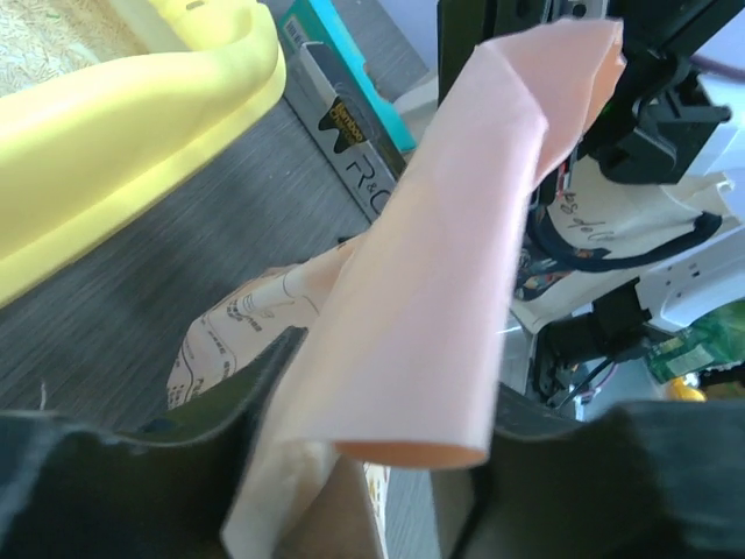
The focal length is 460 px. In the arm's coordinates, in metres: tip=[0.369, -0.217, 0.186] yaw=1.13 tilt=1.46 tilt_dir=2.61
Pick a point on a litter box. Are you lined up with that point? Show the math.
Litter box: pixel (125, 93)
Going straight down, the gripper lands at: (166, 434)
Error right in the picture ≈ -0.086 m
Error up in the picture ≈ 0.079 m
Picture right, in the arm's axes = (cos(yaw), sin(yaw)) = (cos(1.13), sin(1.13)) = (0.427, 0.904)
Picture up, in the arm's axes = (-sin(yaw), cos(yaw)) = (-0.904, 0.427)
Move = error right · picture right + error up · picture up = -0.086 · (0.427, 0.904) + 0.079 · (-0.904, 0.427) = (-0.108, -0.044) m
Target = tip + move = (0.369, -0.217) + (-0.108, -0.044) = (0.261, -0.261) m
Length of the move = √((-0.108)² + (-0.044)²) = 0.117 m
Lined up (within 0.02 m)? 0.117 ≥ 0.02, so no
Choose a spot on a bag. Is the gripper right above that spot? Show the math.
Bag: pixel (603, 230)
Going straight down, the gripper lands at: (166, 434)
Error right in the picture ≈ 0.293 m
Error up in the picture ≈ 0.198 m
Picture right, in the arm's axes = (cos(yaw), sin(yaw)) = (cos(1.13), sin(1.13)) = (0.427, 0.904)
Picture up, in the arm's axes = (-sin(yaw), cos(yaw)) = (-0.904, 0.427)
Move = error right · picture right + error up · picture up = 0.293 · (0.427, 0.904) + 0.198 · (-0.904, 0.427) = (-0.054, 0.349) m
Target = tip + move = (0.369, -0.217) + (-0.054, 0.349) = (0.315, 0.132) m
Length of the move = √((-0.054)² + 0.349²) = 0.353 m
Lined up (within 0.02 m)? 0.353 ≥ 0.02, so no
